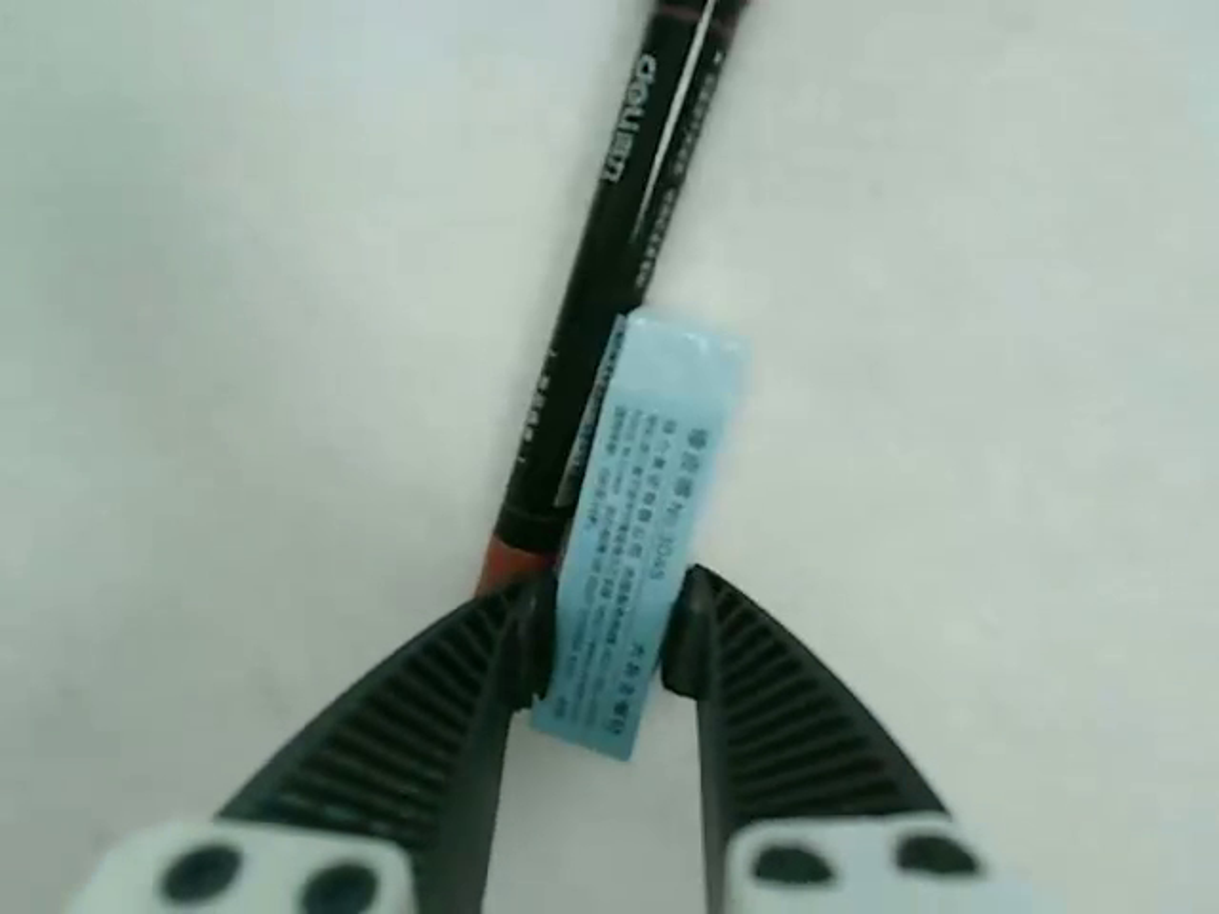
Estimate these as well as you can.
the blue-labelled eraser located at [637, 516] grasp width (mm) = 17
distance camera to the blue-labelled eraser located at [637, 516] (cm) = 12.4
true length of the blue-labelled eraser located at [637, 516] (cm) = 6.6
